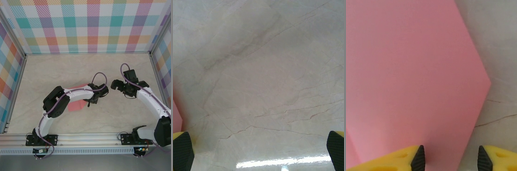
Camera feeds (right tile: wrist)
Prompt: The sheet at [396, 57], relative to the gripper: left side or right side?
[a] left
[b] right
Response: a

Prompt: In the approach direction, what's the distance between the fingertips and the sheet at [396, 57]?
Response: 2.3cm

